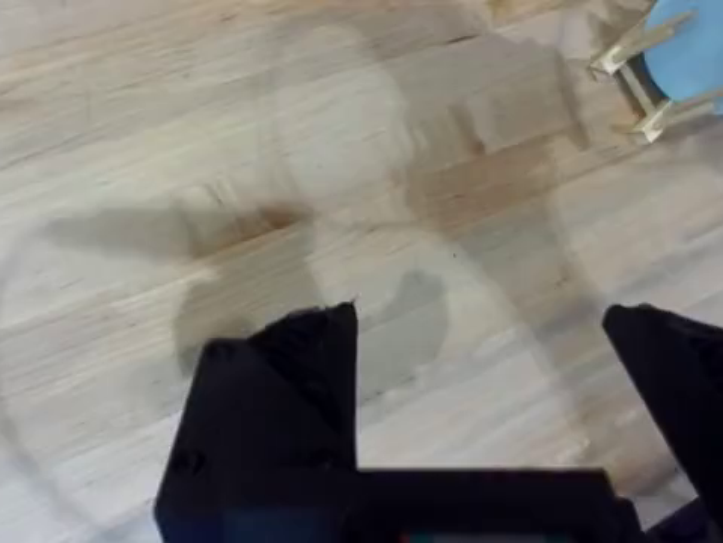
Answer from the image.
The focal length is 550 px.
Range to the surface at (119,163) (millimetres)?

355

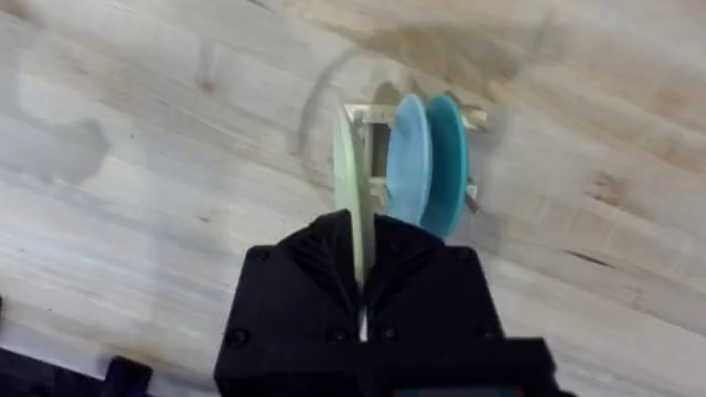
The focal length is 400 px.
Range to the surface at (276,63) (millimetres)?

357

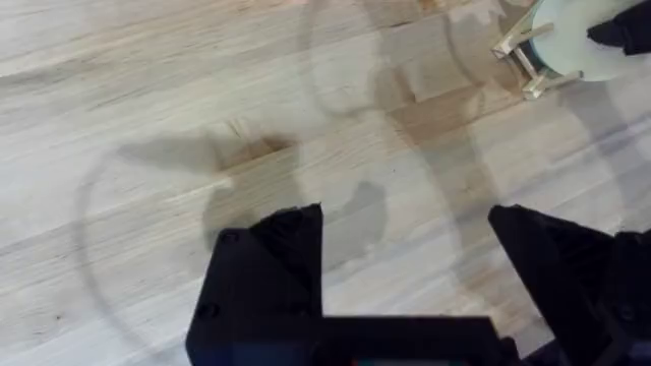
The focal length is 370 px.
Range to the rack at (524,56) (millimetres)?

464

